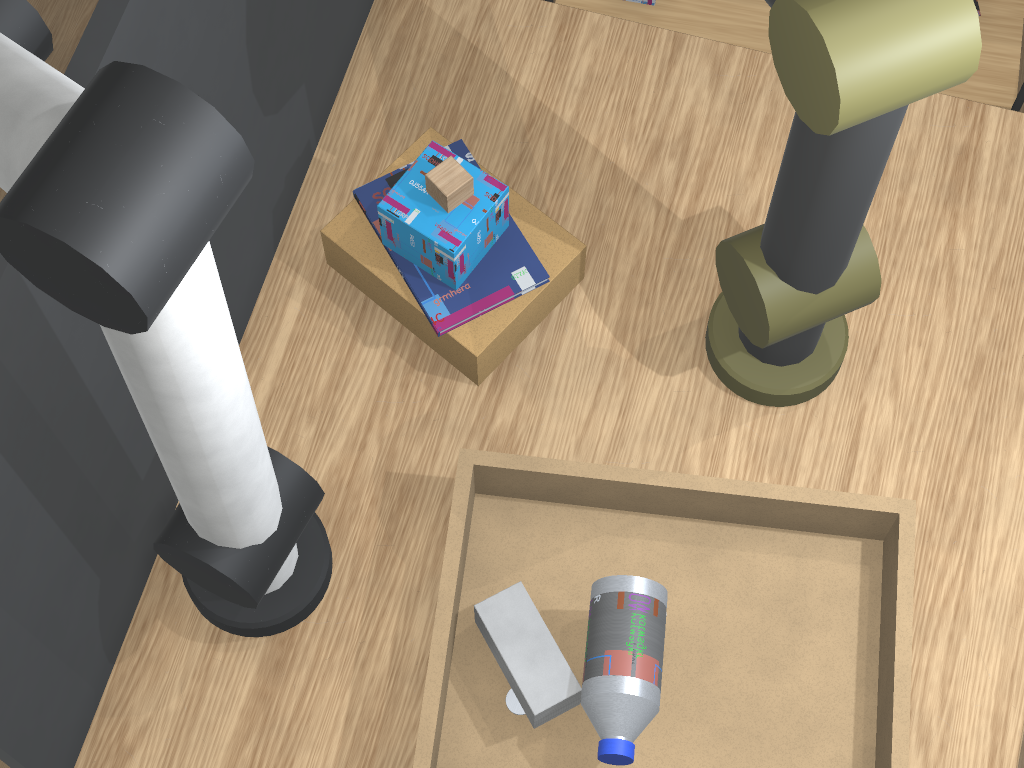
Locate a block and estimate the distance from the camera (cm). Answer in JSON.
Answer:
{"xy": [527, 654], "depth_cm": 145.3}

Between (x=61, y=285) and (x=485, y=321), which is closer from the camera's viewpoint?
(x=61, y=285)

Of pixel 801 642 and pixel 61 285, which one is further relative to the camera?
pixel 801 642

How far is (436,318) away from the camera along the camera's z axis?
1.561m

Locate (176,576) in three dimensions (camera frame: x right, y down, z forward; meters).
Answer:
(-0.301, 0.173, 1.539)

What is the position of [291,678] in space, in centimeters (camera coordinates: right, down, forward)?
(-19.3, 25.8, 150.1)

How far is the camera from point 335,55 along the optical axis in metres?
1.705

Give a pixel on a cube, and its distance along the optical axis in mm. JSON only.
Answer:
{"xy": [449, 184], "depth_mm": 1501}

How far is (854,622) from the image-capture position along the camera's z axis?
151.8cm

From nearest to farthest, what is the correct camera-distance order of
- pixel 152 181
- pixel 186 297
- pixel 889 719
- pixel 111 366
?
pixel 152 181
pixel 186 297
pixel 111 366
pixel 889 719

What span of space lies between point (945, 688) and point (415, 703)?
1.518 feet

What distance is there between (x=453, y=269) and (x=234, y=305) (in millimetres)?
212

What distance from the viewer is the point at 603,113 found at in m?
1.741

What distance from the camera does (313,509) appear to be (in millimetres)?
1432

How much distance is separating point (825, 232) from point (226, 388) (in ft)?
1.673

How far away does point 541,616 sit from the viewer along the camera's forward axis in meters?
1.520

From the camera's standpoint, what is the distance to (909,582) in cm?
145.8

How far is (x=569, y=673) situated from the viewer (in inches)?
56.93

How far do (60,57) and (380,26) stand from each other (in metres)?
0.948
